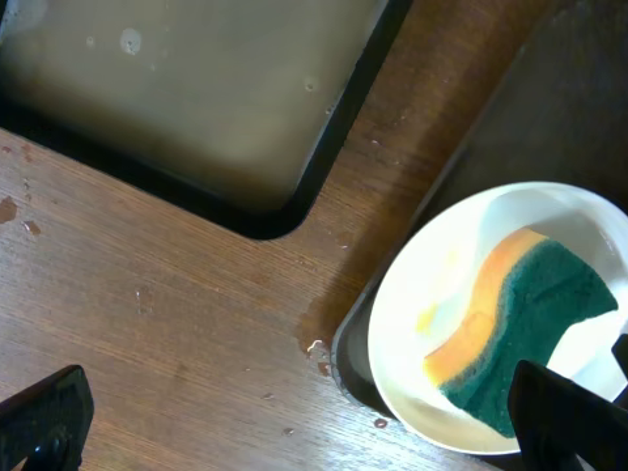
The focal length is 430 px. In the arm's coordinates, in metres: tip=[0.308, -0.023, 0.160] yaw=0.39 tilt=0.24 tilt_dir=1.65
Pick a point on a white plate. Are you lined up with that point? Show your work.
White plate: at (428, 280)
Going straight down, the gripper lands at: (281, 228)
Gap right in the picture ≈ 0.094 m
Gap up in the picture ≈ -0.034 m
Picture right, in the arm's axes = (cos(yaw), sin(yaw)) = (cos(0.39), sin(0.39)) = (0.925, 0.380)
Picture up, in the arm's axes = (-sin(yaw), cos(yaw)) = (-0.380, 0.925)
Move = gap right × picture right + gap up × picture up = 0.094 × (0.925, 0.380) + (-0.034) × (-0.380, 0.925) = (0.100, 0.004) m
Goal = tip + move = (0.308, -0.023) + (0.100, 0.004) = (0.408, -0.019) m
Distance to move = √(0.100² + 0.004²) = 0.100 m
Lined up (within 0.02 m)? 0.100 ≥ 0.02, so no
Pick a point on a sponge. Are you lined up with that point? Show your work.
Sponge: at (542, 292)
Going straight down, the gripper lands at: (281, 228)
Gap right in the picture ≈ 0.150 m
Gap up in the picture ≈ -0.032 m
Picture right, in the arm's axes = (cos(yaw), sin(yaw)) = (cos(0.39), sin(0.39)) = (0.925, 0.380)
Picture up, in the arm's axes = (-sin(yaw), cos(yaw)) = (-0.380, 0.925)
Move = gap right × picture right + gap up × picture up = 0.150 × (0.925, 0.380) + (-0.032) × (-0.380, 0.925) = (0.151, 0.027) m
Goal = tip + move = (0.308, -0.023) + (0.151, 0.027) = (0.459, 0.004) m
Distance to move = √(0.151² + 0.027²) = 0.153 m
Lined up (within 0.02 m)? 0.153 ≥ 0.02, so no
